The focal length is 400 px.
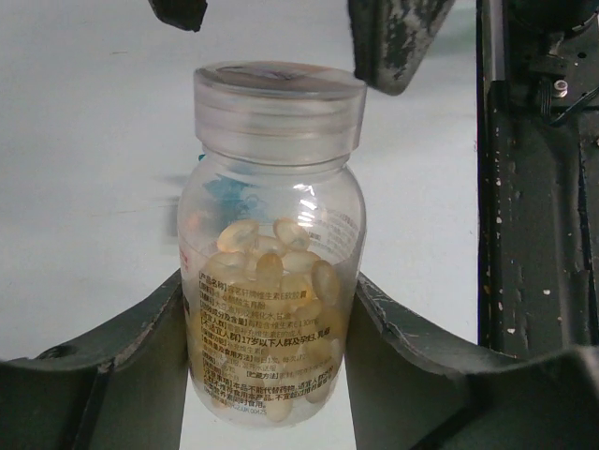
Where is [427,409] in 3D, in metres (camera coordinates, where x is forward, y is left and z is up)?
(0.063, -0.020, -0.028)

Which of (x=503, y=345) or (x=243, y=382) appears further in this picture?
(x=503, y=345)

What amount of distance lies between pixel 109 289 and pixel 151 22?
1.047 feet

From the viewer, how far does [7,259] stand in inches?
15.28

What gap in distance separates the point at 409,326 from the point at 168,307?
0.058 meters

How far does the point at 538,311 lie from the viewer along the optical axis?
0.295 m

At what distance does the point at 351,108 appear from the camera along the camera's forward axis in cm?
8.6

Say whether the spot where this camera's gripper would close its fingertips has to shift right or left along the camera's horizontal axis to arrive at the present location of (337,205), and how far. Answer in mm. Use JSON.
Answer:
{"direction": "right", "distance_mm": 19}

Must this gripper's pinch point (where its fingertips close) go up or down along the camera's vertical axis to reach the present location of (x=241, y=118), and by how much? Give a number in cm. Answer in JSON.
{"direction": "up", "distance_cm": 4.1}

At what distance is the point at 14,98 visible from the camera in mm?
466

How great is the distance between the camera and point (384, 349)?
0.087 metres

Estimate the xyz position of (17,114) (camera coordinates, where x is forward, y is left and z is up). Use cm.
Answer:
(45.6, 33.5, 13.1)

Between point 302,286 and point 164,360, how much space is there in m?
0.036

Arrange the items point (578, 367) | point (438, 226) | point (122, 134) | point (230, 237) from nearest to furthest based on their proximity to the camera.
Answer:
point (578, 367)
point (230, 237)
point (438, 226)
point (122, 134)

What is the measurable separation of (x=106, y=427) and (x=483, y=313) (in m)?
0.296

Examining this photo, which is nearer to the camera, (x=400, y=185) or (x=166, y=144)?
(x=400, y=185)

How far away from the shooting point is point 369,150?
0.365 metres

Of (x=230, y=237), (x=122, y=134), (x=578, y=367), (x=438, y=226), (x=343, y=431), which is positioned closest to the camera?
(x=578, y=367)

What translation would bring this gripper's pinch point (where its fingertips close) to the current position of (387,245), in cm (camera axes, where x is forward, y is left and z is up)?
(18.4, -8.1, 0.3)

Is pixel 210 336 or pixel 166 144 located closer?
pixel 210 336

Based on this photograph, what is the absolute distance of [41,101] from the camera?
0.456 metres

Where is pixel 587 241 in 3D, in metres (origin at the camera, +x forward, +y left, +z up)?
(0.305, -0.211, -0.012)

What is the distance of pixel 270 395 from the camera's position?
4.32 inches

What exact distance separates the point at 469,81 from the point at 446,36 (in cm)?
5.6

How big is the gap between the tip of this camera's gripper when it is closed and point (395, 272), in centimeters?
19.6

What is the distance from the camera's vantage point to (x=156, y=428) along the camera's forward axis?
8.5cm
